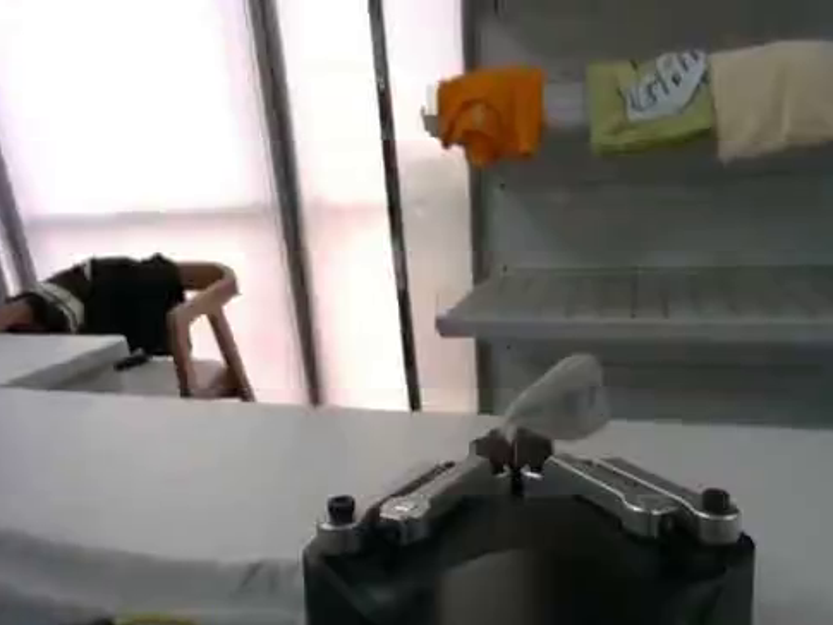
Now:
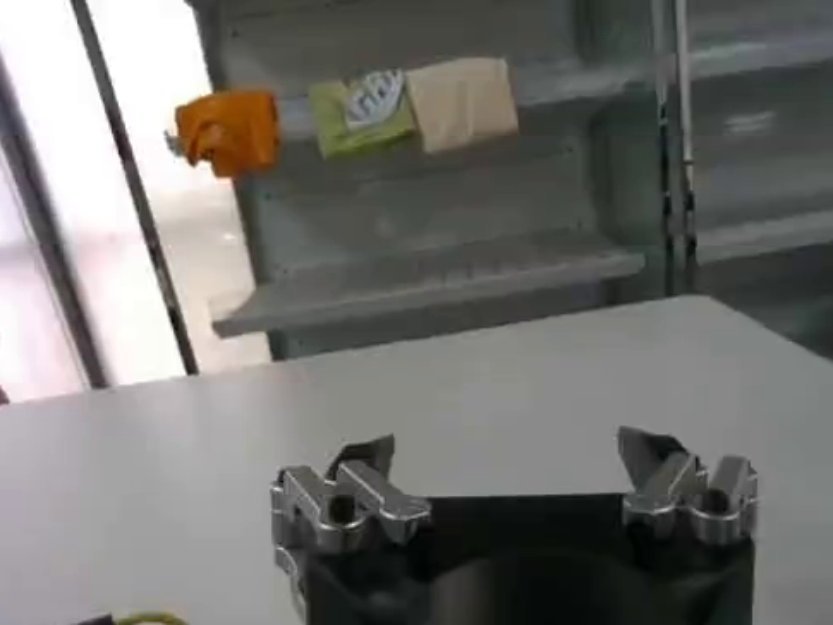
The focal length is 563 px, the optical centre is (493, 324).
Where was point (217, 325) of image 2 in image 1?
[438, 322]
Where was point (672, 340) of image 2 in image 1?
out of view
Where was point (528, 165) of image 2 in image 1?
[814, 181]
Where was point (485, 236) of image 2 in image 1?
[740, 260]
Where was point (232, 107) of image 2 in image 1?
[500, 86]
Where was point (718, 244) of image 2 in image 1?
out of view
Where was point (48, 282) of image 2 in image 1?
[282, 245]
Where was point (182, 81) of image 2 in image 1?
[432, 59]
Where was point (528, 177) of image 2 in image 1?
[811, 196]
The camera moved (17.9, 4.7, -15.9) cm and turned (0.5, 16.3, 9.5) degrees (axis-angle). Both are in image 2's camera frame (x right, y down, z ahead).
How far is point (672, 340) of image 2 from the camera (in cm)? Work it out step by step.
Same point in image 1: out of view, so can't triangulate
Depth ≈ 52.5 cm
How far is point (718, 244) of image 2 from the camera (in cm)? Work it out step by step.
Same point in image 1: out of view, so can't triangulate
Depth ≈ 115.8 cm
